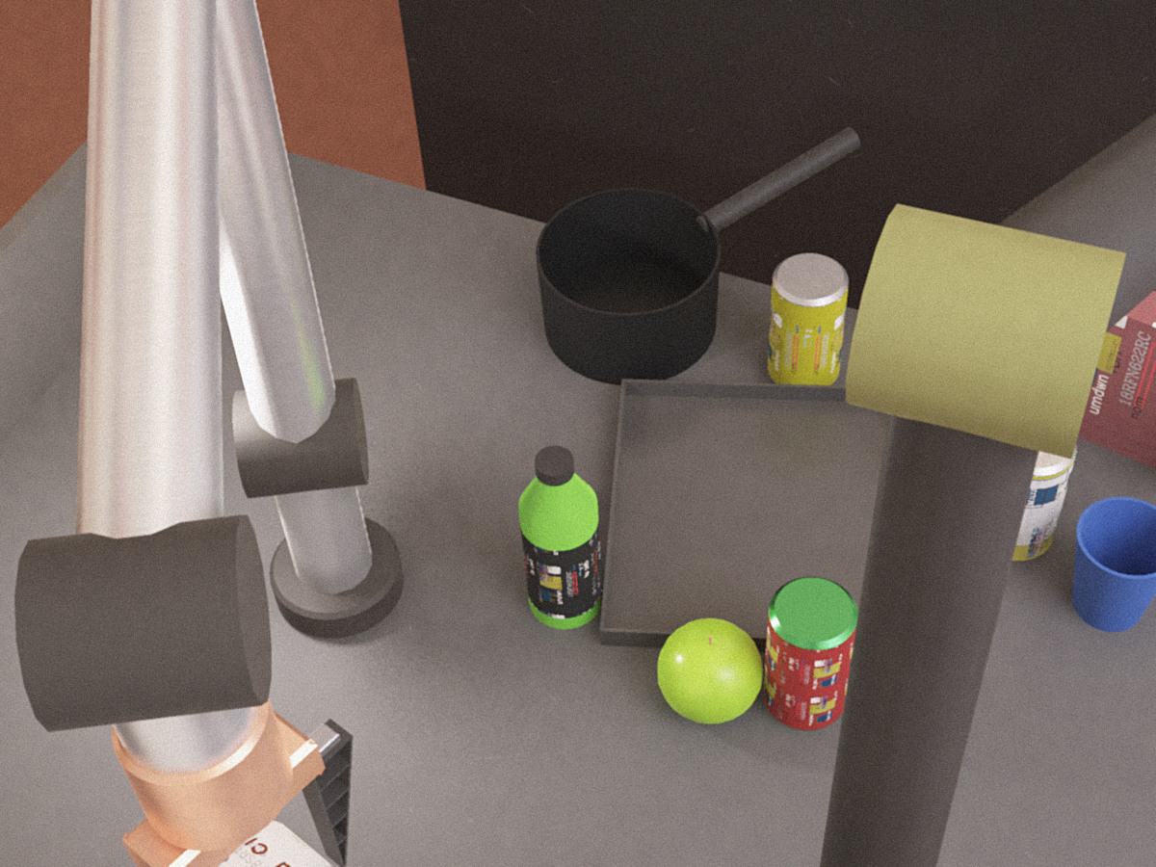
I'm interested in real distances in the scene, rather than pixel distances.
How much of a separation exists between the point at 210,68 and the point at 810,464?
31.11 inches

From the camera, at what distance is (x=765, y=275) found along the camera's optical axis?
216.4 centimetres

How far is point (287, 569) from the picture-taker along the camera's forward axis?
4.715 ft

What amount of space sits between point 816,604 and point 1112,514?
0.913 ft

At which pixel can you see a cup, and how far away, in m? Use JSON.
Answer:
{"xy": [1119, 550], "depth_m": 1.412}

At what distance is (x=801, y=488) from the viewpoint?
151.0 centimetres

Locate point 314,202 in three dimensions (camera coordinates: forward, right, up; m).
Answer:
(1.788, -0.273, 0.239)

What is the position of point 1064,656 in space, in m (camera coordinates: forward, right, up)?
(1.389, 0.392, -0.180)

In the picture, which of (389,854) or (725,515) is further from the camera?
(725,515)

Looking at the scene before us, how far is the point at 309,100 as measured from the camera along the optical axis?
3.143 m

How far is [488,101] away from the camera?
215.1cm

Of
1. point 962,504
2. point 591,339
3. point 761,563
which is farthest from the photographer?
point 591,339

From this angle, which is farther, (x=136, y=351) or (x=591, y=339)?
(x=591, y=339)

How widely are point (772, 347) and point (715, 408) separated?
0.076 m

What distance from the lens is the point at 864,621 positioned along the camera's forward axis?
717mm

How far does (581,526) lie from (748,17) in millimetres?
786

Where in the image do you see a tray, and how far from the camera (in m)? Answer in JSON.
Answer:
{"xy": [733, 502], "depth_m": 1.503}

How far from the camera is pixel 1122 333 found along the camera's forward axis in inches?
56.16

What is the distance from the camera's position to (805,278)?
151.0 centimetres
